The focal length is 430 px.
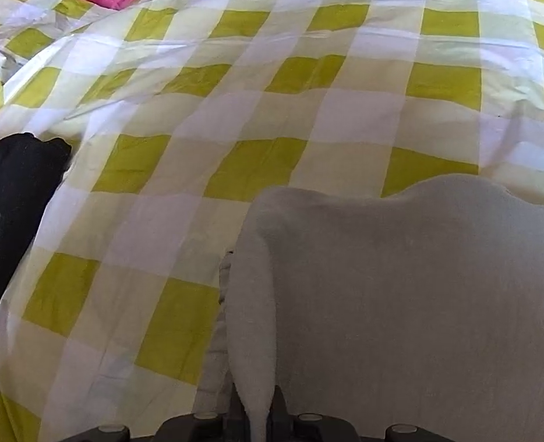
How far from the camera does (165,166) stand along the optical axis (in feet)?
1.030

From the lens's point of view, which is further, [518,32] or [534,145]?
[518,32]

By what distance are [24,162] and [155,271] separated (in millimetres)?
189

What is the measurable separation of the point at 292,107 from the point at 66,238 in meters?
0.195

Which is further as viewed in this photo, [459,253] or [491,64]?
[491,64]

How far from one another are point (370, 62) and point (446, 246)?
0.213 m

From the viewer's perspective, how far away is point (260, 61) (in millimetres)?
382

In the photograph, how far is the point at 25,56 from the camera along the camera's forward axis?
50.7cm

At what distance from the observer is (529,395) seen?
0.440 ft

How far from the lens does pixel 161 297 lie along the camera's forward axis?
249 millimetres

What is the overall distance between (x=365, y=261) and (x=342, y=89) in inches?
7.05

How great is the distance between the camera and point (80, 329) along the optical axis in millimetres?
254

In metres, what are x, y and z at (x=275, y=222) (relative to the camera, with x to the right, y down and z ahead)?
(0.002, 0.001, 0.208)

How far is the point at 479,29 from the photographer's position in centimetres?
34.5

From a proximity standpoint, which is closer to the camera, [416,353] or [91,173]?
[416,353]

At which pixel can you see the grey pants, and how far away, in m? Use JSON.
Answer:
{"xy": [451, 297], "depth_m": 0.162}

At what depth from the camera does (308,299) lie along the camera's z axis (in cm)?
17.3

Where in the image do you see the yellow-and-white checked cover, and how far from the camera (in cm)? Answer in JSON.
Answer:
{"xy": [306, 82], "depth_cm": 33.6}

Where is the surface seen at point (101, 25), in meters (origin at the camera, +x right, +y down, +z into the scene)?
(-0.211, -0.259, 0.486)
